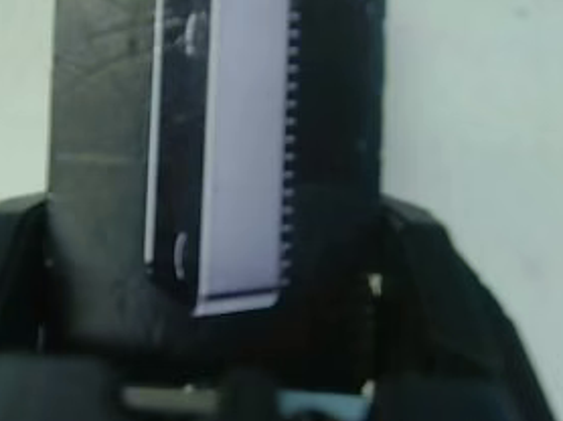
Please tell me the depth of the lid at (215, 55) as seen from the camera. Measure in inches. No need to be exact. Write numbers in words. -> four inches
In terms of distance to the camera, which is greater: pixel (549, 379) or pixel (549, 69)? -> pixel (549, 69)
Please report the distance between the lens and pixel (84, 49). Measure in inches. No need to be exact. Write numbers in words. -> four inches
Does pixel (509, 193) appear deeper in the image than pixel (191, 353)? -> yes
Estimate how far from the lens pixel (163, 292) is. Measure in inches. No need to be exact. Write numbers in words. -> four inches
